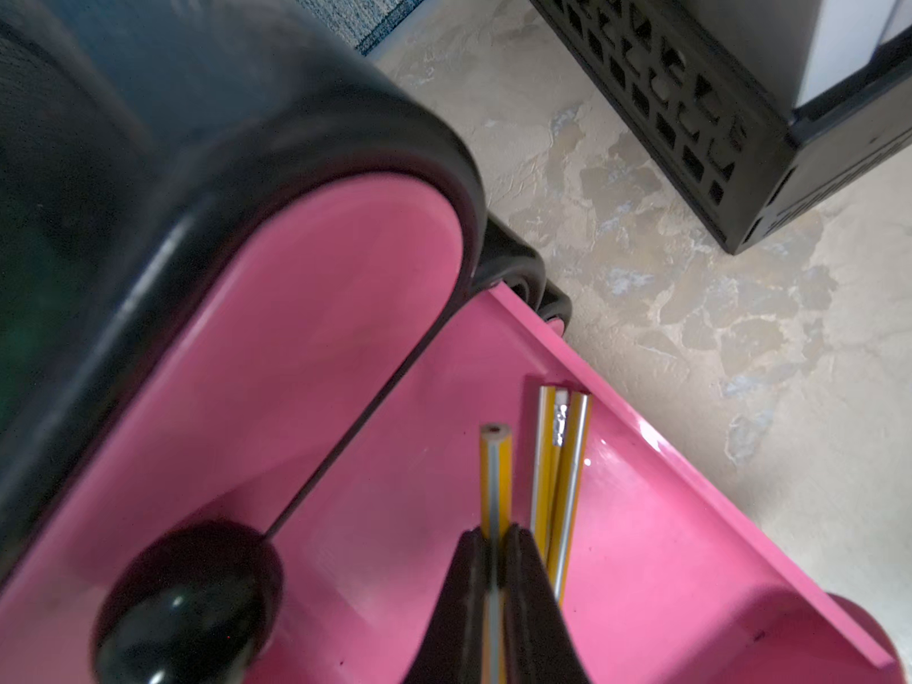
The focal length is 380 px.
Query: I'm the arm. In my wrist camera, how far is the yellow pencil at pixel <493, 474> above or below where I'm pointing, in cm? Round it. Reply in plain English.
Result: In the eye-in-hand camera, the up/down gap between the gripper's aim and the yellow pencil at pixel <493, 474> is 3 cm up.
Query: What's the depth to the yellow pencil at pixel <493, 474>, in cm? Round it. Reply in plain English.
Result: The yellow pencil at pixel <493, 474> is at a depth of 8 cm.
